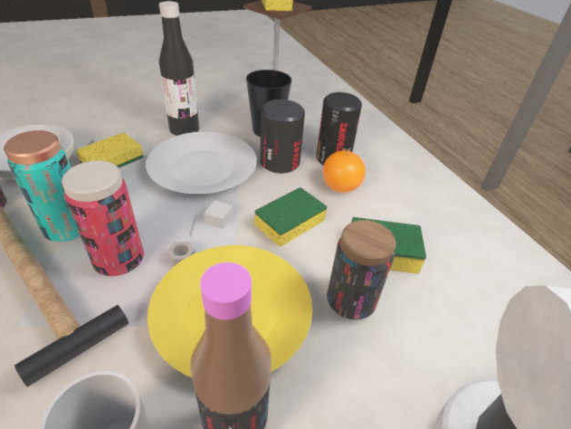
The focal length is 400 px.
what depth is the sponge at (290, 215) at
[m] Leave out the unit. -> 0.581
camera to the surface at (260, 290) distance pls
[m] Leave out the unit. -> 0.509
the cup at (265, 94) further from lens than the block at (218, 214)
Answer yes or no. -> Yes
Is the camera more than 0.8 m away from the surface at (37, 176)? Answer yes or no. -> No
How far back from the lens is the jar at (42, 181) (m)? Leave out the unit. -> 0.482
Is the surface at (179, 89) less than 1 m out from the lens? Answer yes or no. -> Yes
